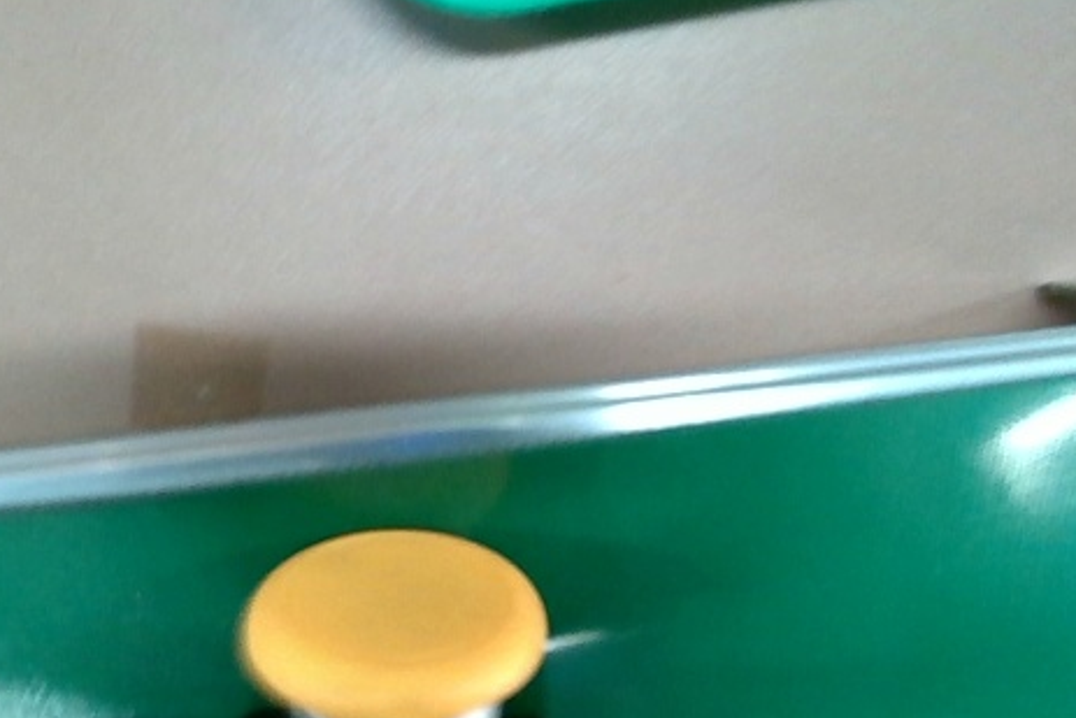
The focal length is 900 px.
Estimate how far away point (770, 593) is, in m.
0.14
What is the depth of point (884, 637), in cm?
14.4
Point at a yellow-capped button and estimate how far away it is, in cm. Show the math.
Pixel: (398, 630)
Endpoints: (242, 632), (547, 632)
Span in pixels = 547 - 242 = 305 px
Physical span ≈ 4.3 cm
Distance from the camera = focal length × physical span / span in pixels = 900 × 4.3 / 305 = 12.7 cm
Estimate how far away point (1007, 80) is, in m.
0.19
